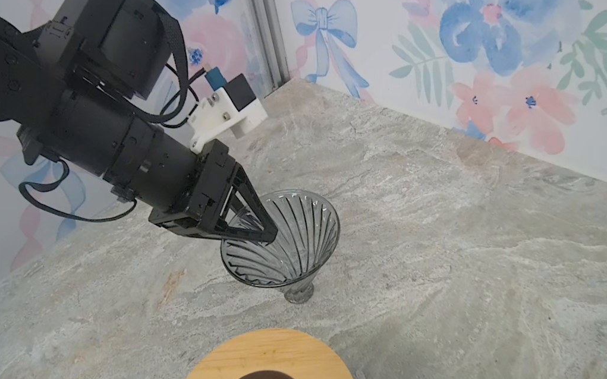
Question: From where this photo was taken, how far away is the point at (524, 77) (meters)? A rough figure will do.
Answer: about 0.46 m

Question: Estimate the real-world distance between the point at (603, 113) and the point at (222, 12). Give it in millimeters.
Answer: about 556 mm

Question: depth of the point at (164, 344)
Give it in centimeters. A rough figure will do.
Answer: about 39 cm

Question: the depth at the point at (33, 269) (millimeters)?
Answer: about 518 mm

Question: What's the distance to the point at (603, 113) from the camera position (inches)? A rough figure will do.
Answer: about 17 in

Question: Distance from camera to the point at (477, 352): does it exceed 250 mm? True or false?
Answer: true

